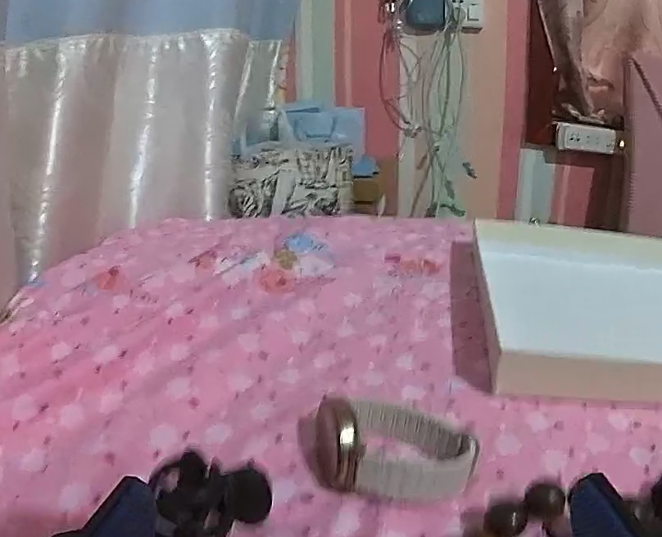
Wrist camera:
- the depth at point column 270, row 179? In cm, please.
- Depth: 80.3 centimetres.
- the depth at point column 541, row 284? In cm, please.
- Depth: 41.9 centimetres.
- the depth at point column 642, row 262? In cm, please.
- Depth: 45.0 centimetres.
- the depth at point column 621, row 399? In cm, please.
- Depth: 26.1 centimetres.
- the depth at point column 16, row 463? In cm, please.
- Depth: 22.0 centimetres.
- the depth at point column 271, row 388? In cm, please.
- Depth: 29.3 centimetres.
